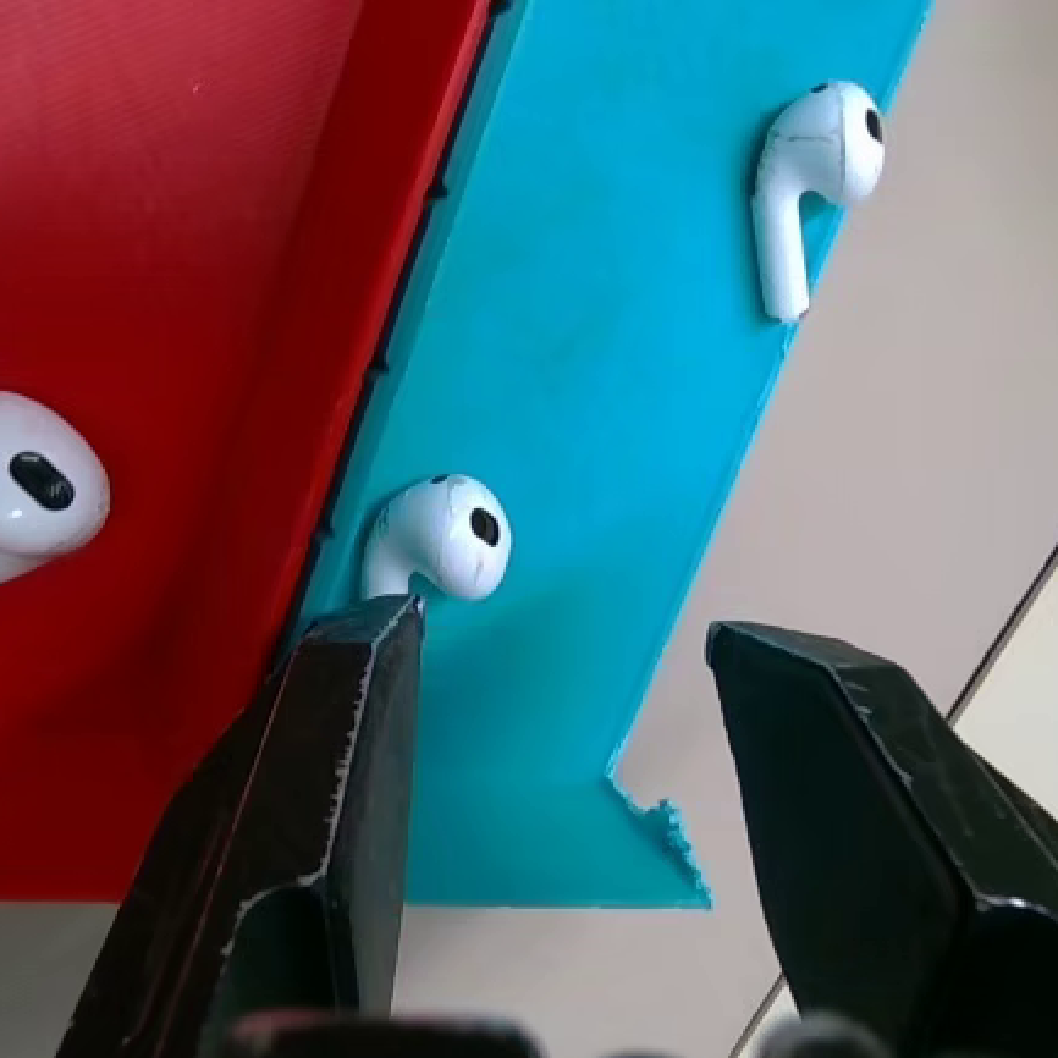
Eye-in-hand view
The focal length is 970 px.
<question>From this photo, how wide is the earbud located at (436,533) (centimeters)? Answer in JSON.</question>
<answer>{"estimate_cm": 1.7}</answer>
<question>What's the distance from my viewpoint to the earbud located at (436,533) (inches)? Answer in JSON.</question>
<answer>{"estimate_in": 4.4}</answer>
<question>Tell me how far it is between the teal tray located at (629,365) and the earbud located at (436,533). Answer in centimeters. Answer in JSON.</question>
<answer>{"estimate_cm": 3.9}</answer>
